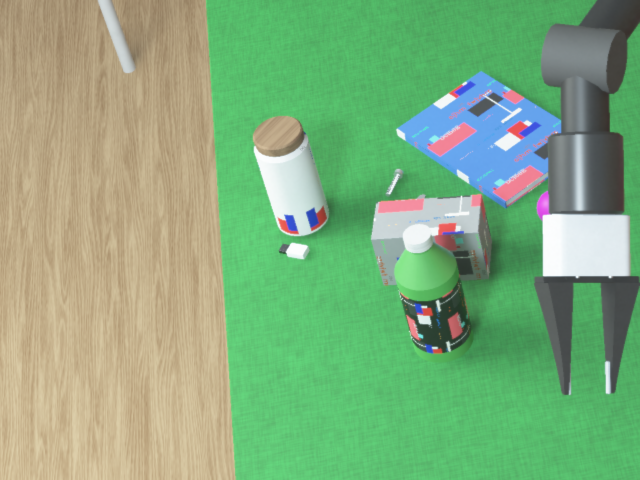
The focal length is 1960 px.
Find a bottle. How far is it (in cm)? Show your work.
Pixel: (432, 297)
Endpoints: (401, 300), (461, 286)
Span in pixels = √((461 - 401)² + (300 - 286)²) = 62 px
True span ≈ 6.5 cm
Depth = focal length · true span / span in pixels = 1960 · 6.5 / 62 = 205.5 cm
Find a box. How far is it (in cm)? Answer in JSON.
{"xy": [447, 226], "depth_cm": 218.4}
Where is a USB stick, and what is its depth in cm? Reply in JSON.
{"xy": [294, 250], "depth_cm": 230.8}
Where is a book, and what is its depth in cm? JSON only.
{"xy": [486, 138], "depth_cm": 237.5}
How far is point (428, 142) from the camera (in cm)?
239.3
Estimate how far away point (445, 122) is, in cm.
241.2
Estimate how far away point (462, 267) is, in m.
2.210
